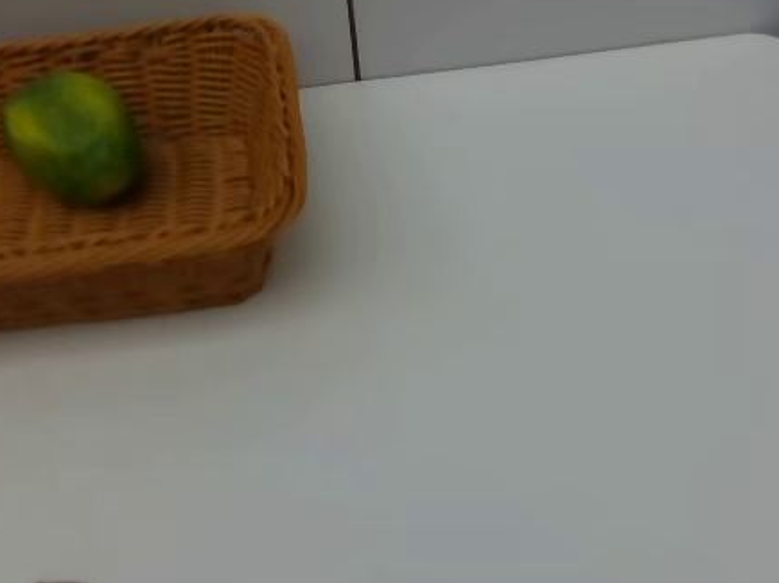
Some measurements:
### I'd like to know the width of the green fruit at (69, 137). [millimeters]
About 63 millimeters.

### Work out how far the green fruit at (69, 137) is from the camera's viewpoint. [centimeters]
About 54.8 centimeters.

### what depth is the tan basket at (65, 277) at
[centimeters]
About 48.0 centimeters.

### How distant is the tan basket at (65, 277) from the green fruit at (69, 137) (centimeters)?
About 10.3 centimeters.

